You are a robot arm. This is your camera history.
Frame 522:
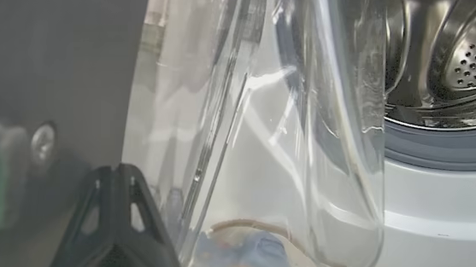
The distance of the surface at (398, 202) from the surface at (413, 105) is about 0.282 metres.
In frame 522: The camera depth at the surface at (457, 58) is 0.731 metres.
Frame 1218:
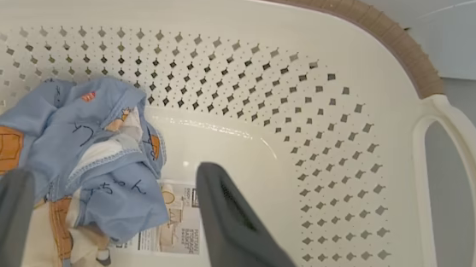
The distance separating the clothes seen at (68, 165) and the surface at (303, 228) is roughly 0.170 metres.
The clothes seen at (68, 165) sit 0.238 metres from the camera.
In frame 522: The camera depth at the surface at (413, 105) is 0.774 metres.
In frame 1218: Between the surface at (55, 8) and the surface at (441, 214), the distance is 0.321 metres.
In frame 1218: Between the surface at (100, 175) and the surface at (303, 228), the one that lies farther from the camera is the surface at (303, 228).
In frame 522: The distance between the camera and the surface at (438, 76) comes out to 0.749 metres.
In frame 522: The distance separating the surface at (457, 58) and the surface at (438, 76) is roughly 0.037 metres.
